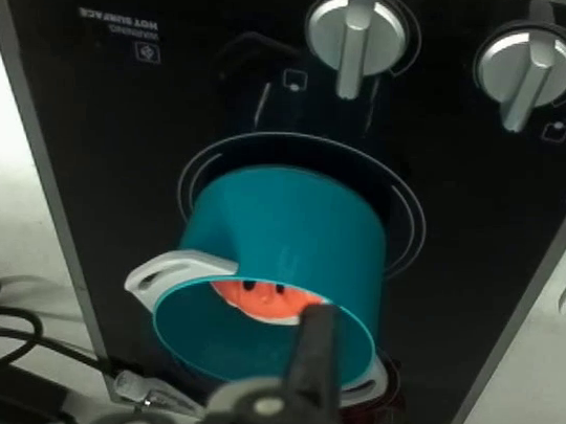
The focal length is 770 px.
the depth at the surface at <44, 343>? Roughly is fine. Reply in plain English.
638 millimeters.
What's the distance from my viewpoint to the surface at <230, 285>? Roughly is fine. Reply in plain English.
Maybe 436 millimeters.
Is the cooktop @ <82, 130> nearer the camera than the surface at <384, 56>, or is it the reverse? Reply in plain English.
the surface at <384, 56>
From the camera, how far is the surface at <544, 124>? Roughly is fine. Reply in plain English.
Maybe 357 millimeters.
How much distance separates the camera from the surface at <391, 13>? Roughly is fine. Reply in plain English.
Close to 320 millimeters.
Is the surface at <36, 251> at less than 400 millimeters from the camera?
no
Less than 300 millimeters between the lens and the surface at <413, 209>?
no
